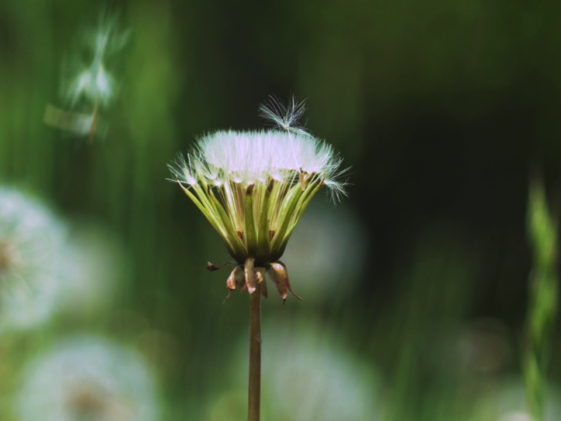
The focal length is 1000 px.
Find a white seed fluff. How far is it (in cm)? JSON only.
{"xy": [257, 159], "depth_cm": 16.4}
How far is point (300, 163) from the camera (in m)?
0.166
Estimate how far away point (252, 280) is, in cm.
14.4
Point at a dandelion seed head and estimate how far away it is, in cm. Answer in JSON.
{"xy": [259, 180], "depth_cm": 16.1}
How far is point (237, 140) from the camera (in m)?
0.168
